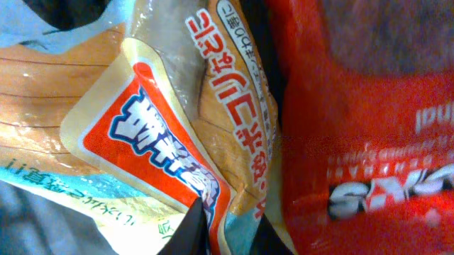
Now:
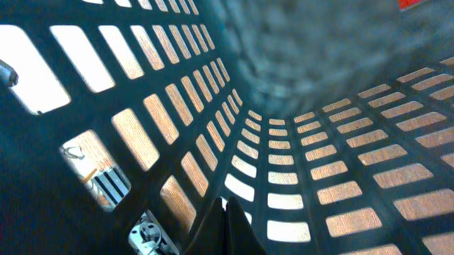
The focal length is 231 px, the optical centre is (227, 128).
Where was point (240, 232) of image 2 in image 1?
on the gripper
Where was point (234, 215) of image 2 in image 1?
on the gripper
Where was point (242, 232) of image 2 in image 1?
on the gripper
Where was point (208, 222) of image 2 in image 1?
on the gripper
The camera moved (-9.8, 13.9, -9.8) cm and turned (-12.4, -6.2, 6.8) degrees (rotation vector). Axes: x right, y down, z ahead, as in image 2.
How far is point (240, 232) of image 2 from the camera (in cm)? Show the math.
Match in image 1: it moves with the camera, so can't triangulate
Depth ≈ 6.8 cm
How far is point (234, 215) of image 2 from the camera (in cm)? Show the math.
Match in image 1: it moves with the camera, so can't triangulate
Depth ≈ 7.8 cm
